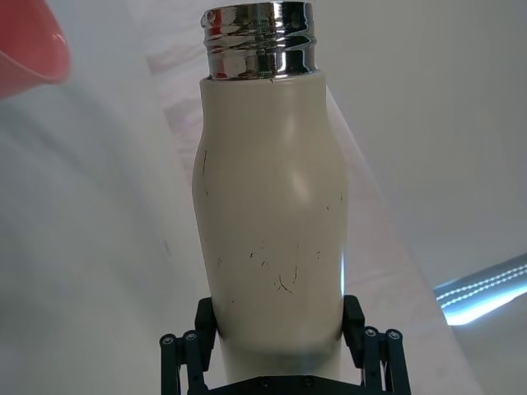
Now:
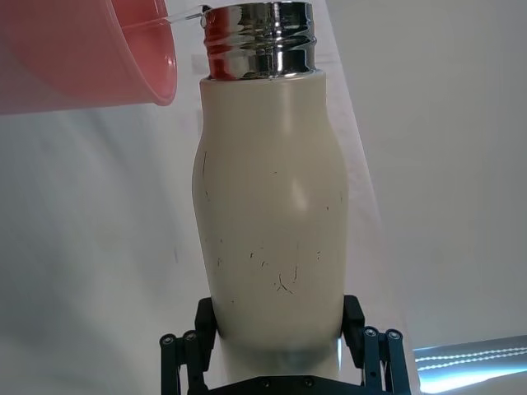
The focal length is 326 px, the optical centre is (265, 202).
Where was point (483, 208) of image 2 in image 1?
[473, 131]
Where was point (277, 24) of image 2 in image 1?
moved
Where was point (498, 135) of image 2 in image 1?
[470, 53]
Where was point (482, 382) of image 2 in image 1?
[510, 302]
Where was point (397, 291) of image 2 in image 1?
[401, 233]
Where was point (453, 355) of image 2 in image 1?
[476, 283]
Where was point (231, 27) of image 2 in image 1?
moved
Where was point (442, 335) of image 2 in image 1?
[461, 266]
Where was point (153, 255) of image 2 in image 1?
[138, 249]
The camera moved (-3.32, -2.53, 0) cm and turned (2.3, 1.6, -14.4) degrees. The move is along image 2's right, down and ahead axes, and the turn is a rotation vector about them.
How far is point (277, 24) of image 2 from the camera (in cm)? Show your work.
In image 1: it moved, so can't triangulate
Estimated depth ≈ 10.0 cm
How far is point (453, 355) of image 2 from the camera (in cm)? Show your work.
In image 1: (476, 283)
Lens distortion: small
With the camera's turn undone = (476, 283) rotated by (-2.3, -1.6, 14.4) degrees = (438, 344)
Disparity in x = 438 - 453 = -15 px
Pixels from centre = 438 - 265 = 173 px
Depth = (focal length × move right - pixels from centre × move ahead) / disparity = (326 × (-3.32) - 173 × 0) / (-15) = (-1082.32 - 0) / (-15) = -1082.32 / (-15) = 72.2 cm
